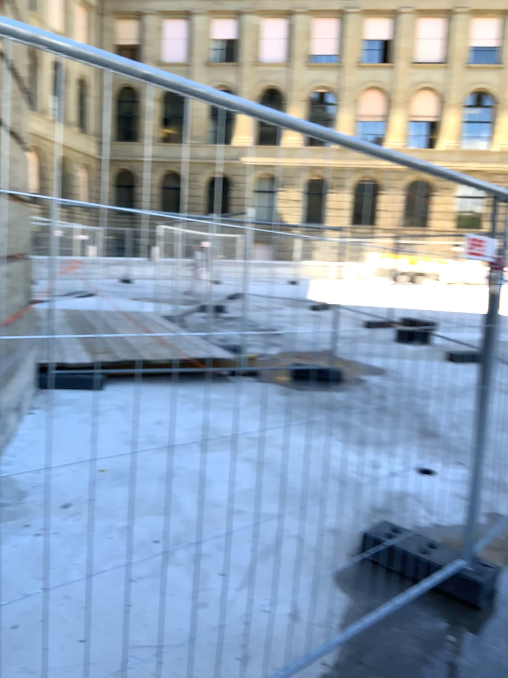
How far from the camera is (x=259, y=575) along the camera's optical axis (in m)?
2.87

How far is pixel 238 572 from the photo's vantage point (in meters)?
2.88

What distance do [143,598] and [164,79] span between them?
2.23 m

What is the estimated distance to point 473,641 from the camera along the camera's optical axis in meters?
2.51

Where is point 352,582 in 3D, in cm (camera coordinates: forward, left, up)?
(289, -49, -124)

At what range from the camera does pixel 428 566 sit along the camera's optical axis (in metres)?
2.96

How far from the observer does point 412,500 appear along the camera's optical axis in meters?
3.77

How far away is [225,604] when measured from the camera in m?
2.63

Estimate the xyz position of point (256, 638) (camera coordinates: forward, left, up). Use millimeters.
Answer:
(2439, -7, -1288)

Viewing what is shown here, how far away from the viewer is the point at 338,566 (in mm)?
3014

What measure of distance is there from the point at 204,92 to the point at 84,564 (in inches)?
94.7

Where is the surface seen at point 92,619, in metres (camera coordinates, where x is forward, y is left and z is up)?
(2.46, 0.70, -1.22)

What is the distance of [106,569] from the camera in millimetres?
2822

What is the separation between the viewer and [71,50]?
3.78ft
